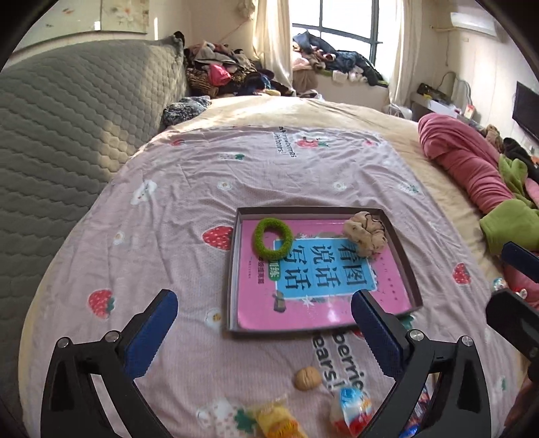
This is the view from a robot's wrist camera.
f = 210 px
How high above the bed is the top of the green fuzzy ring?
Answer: Approx. 1.7 cm.
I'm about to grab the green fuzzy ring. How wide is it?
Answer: Approx. 6.8 cm.
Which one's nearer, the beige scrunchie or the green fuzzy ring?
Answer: The beige scrunchie.
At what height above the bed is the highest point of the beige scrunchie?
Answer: Approx. 5.3 cm.
